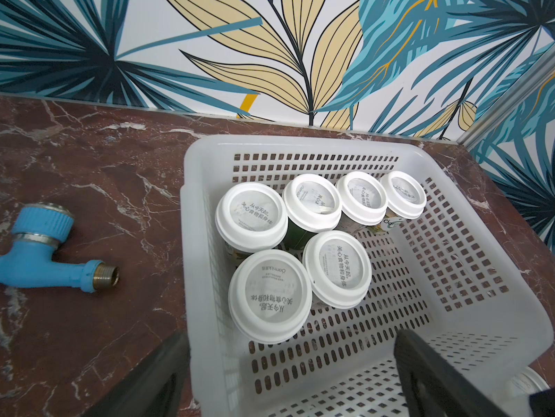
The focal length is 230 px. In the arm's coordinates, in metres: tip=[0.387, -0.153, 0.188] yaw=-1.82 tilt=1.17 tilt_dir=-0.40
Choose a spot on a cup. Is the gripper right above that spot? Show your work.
Cup: pixel (270, 297)
Going straight down, the gripper lands at: (235, 376)
Offset right in the picture ≈ 0.014 m
Offset up in the picture ≈ 0.048 m
Picture right, in the arm's axes = (cos(yaw), sin(yaw)) = (cos(-1.82), sin(-1.82)) = (-0.247, -0.969)
Picture up, in the arm's axes = (-sin(yaw), cos(yaw)) = (0.969, -0.247)
Move = offset right × picture right + offset up × picture up = 0.014 × (-0.247, -0.969) + 0.048 × (0.969, -0.247) = (0.043, -0.025) m
Target = tip + move = (0.387, -0.153) + (0.043, -0.025) = (0.430, -0.178) m
Distance to move = √(0.043² + (-0.025)²) = 0.050 m
Lined up (within 0.02 m)? 0.050 ≥ 0.02, so no
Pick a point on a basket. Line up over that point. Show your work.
Basket: pixel (450, 288)
Going straight down, the gripper lands at: (235, 376)
Offset right in the picture ≈ 0.278 m
Offset up in the picture ≈ 0.099 m
Picture right, in the arm's axes = (cos(yaw), sin(yaw)) = (cos(-1.82), sin(-1.82)) = (-0.247, -0.969)
Picture up, in the arm's axes = (-sin(yaw), cos(yaw)) = (0.969, -0.247)
Move = offset right × picture right + offset up × picture up = 0.278 × (-0.247, -0.969) + 0.099 × (0.969, -0.247) = (0.027, -0.294) m
Target = tip + move = (0.387, -0.153) + (0.027, -0.294) = (0.414, -0.447) m
Distance to move = √(0.027² + (-0.294)²) = 0.295 m
Lined up before moving (within 0.02 m)? 0.295 ≥ 0.02, so no
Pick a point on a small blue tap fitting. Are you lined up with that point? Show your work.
Small blue tap fitting: pixel (25, 268)
Going straight down, the gripper lands at: (235, 376)
Offset right in the picture ≈ -0.190 m
Offset up in the picture ≈ 0.069 m
Picture right, in the arm's axes = (cos(yaw), sin(yaw)) = (cos(-1.82), sin(-1.82)) = (-0.247, -0.969)
Picture up, in the arm's axes = (-sin(yaw), cos(yaw)) = (0.969, -0.247)
Move = offset right × picture right + offset up × picture up = -0.190 × (-0.247, -0.969) + 0.069 × (0.969, -0.247) = (0.114, 0.167) m
Target = tip + move = (0.387, -0.153) + (0.114, 0.167) = (0.501, 0.014) m
Distance to move = √(0.114² + 0.167²) = 0.202 m
Lined up (within 0.02 m)? 0.202 ≥ 0.02, so no
